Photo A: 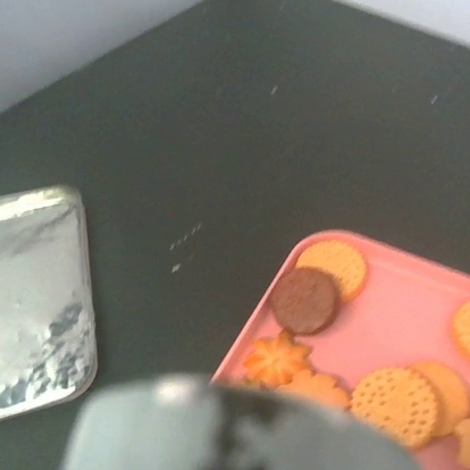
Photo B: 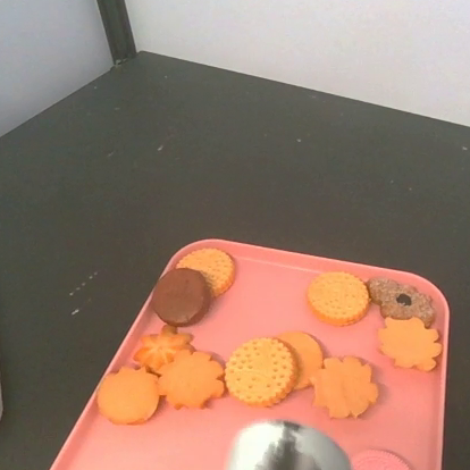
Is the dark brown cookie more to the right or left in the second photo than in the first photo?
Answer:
Left
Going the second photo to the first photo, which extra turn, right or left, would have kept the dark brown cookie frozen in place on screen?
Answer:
Right
